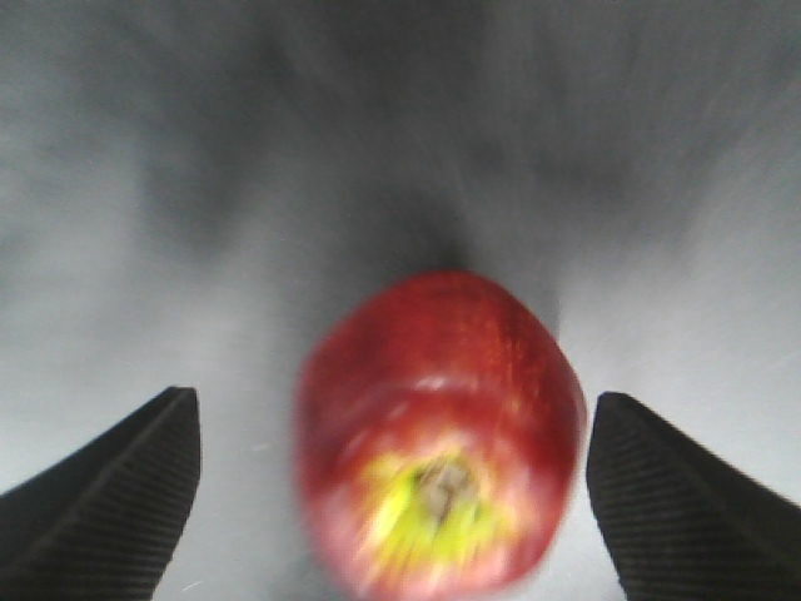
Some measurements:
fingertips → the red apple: 1 centimetre
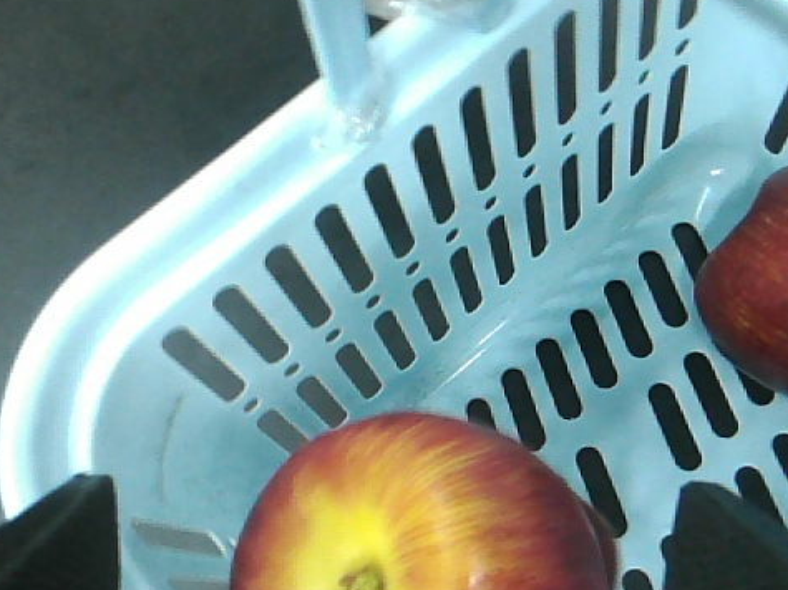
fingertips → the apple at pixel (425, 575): 4 centimetres
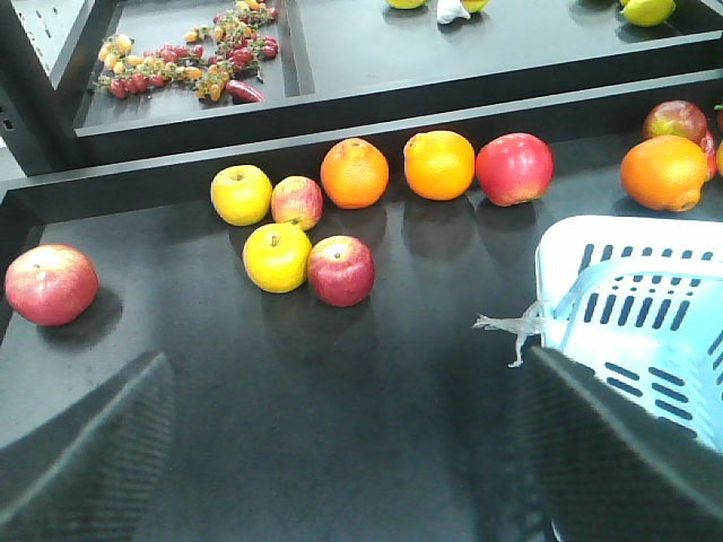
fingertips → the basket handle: 31 centimetres
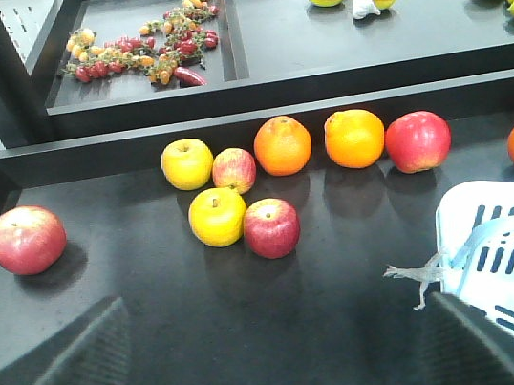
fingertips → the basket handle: 30 centimetres
